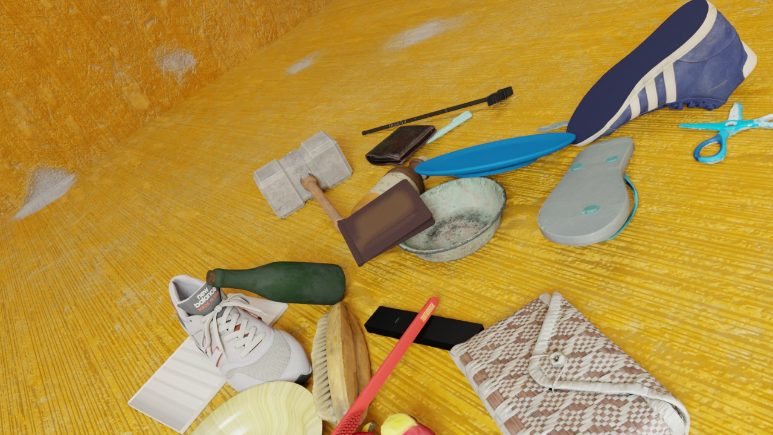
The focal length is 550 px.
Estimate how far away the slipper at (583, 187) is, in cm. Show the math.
Edge pixels: (588, 145), (588, 245)
Physical size parallel to the image plane ~ 11.8 cm
Apparent size = 245 - 145 = 100 px
Depth = focal length * physical size / apparent size = 550 * 11.8 / 100 = 64.9 cm
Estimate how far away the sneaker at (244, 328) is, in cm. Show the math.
Edge pixels: (176, 276), (282, 380)
Physical size parallel to the image plane ~ 18.4 cm
Apparent size = sqrt((282 - 176)**2 + (380 - 276)**2) = 148 px
Depth = focal length * physical size / apparent size = 550 * 18.4 / 148 = 68.4 cm
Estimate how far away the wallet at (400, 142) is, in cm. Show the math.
Edge pixels: (377, 165), (427, 124)
Physical size parallel to the image plane ~ 11.7 cm
Apparent size = sqrt((427 - 377)**2 + (165 - 124)**2) = 65 px
Depth = focal length * physical size / apparent size = 550 * 11.7 / 65 = 99.0 cm
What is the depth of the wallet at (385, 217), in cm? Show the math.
Edge pixels: (346, 243), (422, 199)
Physical size parallel to the image plane ~ 11.6 cm
Apparent size = sqrt((422 - 346)**2 + (243 - 199)**2) = 88 px
Depth = focal length * physical size / apparent size = 550 * 11.6 / 88 = 72.5 cm
